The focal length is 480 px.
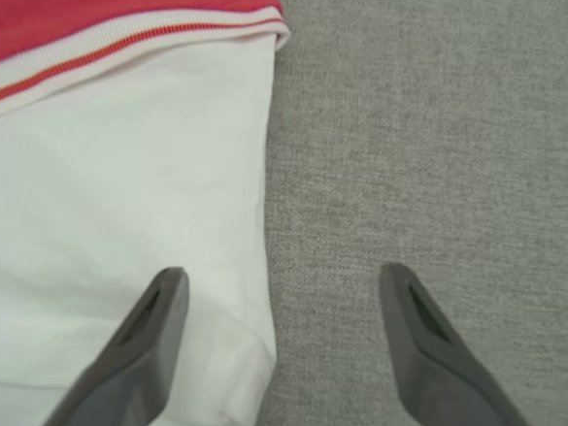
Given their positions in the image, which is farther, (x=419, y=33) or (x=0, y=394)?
(x=419, y=33)

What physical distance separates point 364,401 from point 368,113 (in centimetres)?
9.0

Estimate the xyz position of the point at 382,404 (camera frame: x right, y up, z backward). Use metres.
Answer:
(0.025, -0.049, -0.122)

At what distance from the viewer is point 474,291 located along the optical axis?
13.6 centimetres

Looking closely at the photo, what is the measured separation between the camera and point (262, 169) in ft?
0.448

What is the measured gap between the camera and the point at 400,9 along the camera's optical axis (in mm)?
184

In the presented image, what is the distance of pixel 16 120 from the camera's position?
14.2 centimetres

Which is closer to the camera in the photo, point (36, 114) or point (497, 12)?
point (36, 114)

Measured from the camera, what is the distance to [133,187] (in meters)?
0.130

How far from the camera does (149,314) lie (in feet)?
0.300

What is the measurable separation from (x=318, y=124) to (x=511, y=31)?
0.287ft

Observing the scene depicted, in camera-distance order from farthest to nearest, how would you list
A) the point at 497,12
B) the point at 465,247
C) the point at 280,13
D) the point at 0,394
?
the point at 497,12
the point at 280,13
the point at 465,247
the point at 0,394

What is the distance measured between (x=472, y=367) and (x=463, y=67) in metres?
0.127

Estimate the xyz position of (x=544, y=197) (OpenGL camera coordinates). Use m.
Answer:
(0.080, 0.005, -0.152)

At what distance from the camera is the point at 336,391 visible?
0.122 metres

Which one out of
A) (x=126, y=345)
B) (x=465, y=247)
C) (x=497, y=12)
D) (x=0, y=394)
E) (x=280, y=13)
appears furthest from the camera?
(x=497, y=12)

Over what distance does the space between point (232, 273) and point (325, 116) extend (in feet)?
0.211

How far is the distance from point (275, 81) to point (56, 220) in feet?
0.271

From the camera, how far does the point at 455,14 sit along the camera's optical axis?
0.610 feet

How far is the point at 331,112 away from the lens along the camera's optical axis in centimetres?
15.9

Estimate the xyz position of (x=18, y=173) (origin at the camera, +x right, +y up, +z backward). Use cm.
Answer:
(-7.4, 1.1, -13.1)

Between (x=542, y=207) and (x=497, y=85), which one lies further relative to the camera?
(x=497, y=85)

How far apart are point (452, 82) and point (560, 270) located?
71 millimetres
